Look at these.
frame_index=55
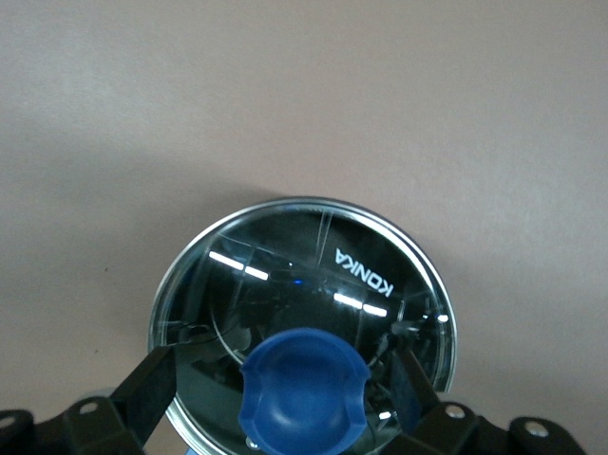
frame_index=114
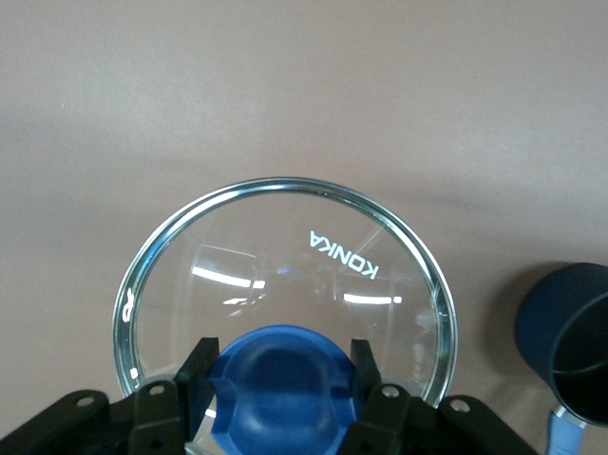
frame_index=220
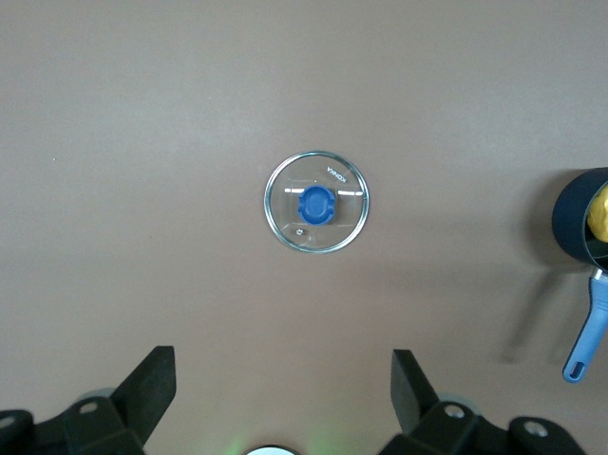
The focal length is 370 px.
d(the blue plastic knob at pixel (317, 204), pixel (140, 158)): 31.2 cm
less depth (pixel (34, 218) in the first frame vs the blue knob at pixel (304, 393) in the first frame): The blue knob at pixel (304, 393) in the first frame
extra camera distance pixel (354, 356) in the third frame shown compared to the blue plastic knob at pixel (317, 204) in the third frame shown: 10.9 cm
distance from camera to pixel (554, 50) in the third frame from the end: 26.7 cm
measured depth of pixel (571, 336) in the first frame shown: 29.2 cm
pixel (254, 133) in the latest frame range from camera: 60.3 cm
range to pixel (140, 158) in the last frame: 61.5 cm
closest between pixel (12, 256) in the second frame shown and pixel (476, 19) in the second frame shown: Pixel (476, 19) in the second frame shown
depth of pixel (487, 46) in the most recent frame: 56.9 cm
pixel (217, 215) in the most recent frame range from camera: 62.8 cm
